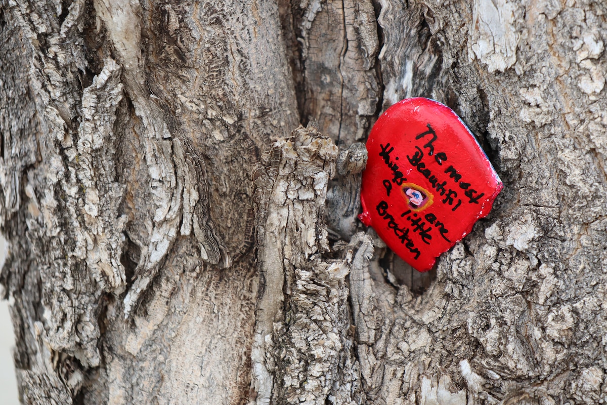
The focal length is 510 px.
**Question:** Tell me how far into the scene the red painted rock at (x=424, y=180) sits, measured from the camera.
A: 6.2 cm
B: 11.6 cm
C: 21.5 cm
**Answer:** C

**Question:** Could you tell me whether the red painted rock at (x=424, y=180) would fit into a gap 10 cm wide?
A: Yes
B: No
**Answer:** A

